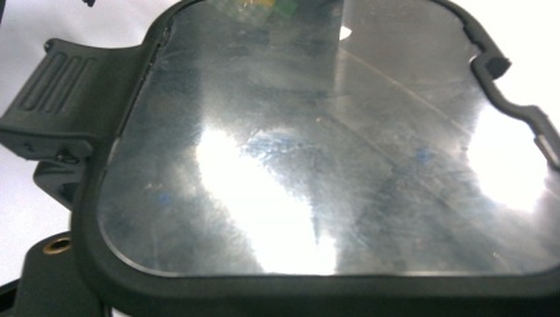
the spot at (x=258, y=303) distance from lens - 5.4 cm
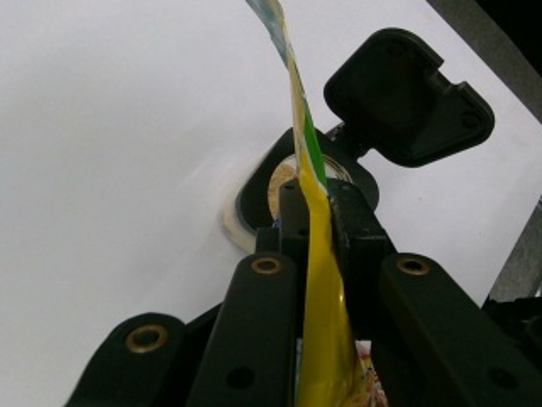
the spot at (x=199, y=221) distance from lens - 27.5 cm
